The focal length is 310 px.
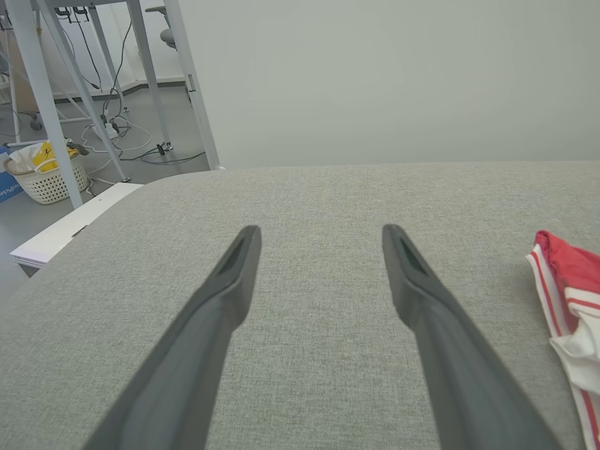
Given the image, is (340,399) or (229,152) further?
(229,152)

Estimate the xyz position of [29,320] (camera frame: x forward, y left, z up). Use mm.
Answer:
(266, 238, -85)

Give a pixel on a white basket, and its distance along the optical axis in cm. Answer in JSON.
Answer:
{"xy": [50, 178], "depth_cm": 130.8}

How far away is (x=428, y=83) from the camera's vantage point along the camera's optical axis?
555mm

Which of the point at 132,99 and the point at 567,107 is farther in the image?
the point at 132,99

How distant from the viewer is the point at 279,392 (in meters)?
0.190

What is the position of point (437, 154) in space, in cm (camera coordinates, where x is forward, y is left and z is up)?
(63.4, -29.4, 15.3)

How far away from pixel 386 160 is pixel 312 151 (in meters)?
0.167

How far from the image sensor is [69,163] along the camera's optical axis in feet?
3.353

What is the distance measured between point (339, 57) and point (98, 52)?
8.349ft

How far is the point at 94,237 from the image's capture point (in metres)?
0.368

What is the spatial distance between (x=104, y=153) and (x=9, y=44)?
131.3 cm

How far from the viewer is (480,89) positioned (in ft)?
1.784

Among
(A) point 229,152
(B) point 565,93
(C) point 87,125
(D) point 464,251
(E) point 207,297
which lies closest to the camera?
(E) point 207,297

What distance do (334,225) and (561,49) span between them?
542mm

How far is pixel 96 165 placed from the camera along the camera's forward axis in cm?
155.9

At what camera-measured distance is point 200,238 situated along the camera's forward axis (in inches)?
12.70

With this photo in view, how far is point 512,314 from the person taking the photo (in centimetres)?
20.7
